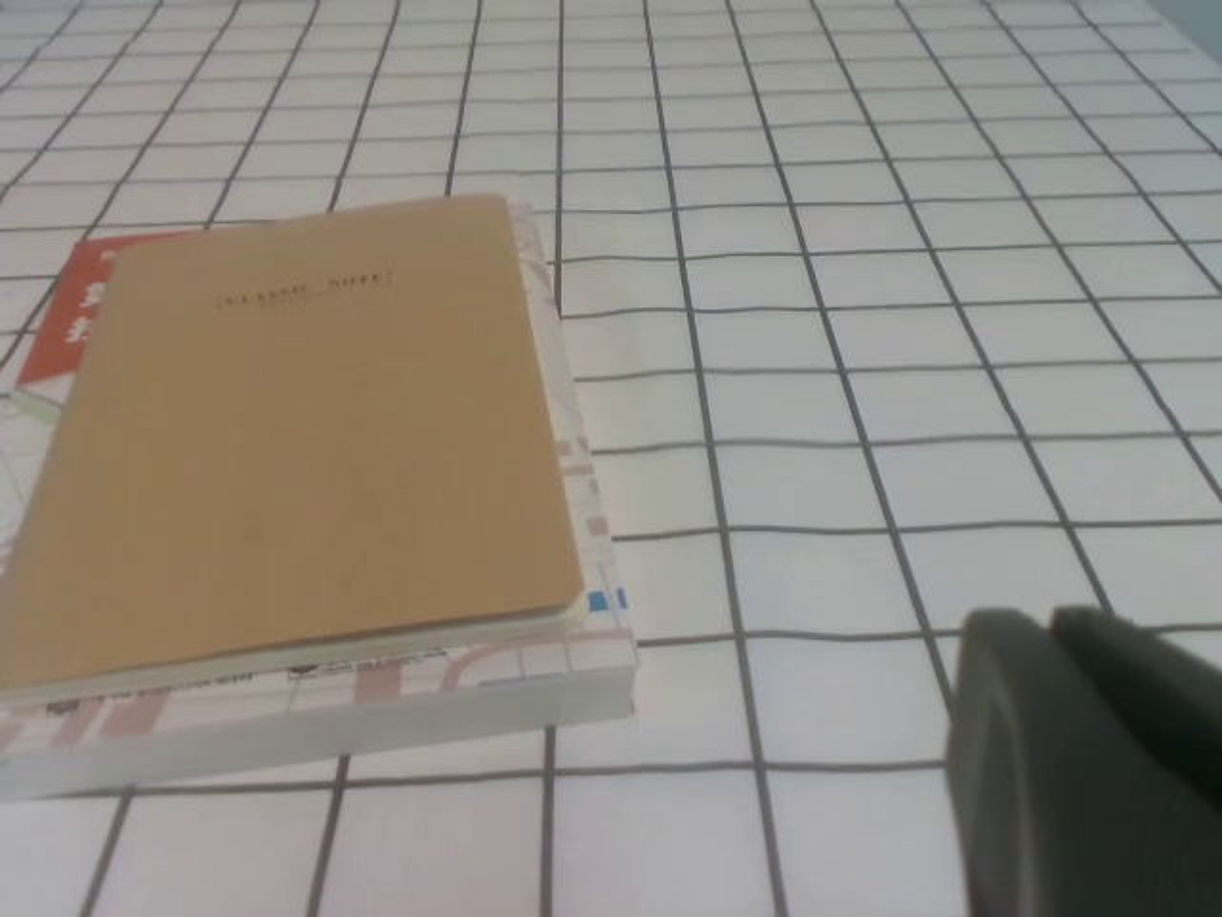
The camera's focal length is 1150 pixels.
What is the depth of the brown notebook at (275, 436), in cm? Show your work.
Real size ≈ 14.0 cm
Endpoints: (44, 472), (543, 396)
Apparent size = sqrt((543 - 44)^2 + (472 - 396)^2) = 505 px
Depth = focal length * real size / apparent size = 1150 * 14.0 / 505 = 31.9 cm
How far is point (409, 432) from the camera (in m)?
0.324
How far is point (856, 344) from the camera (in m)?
0.398
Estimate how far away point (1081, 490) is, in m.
0.337
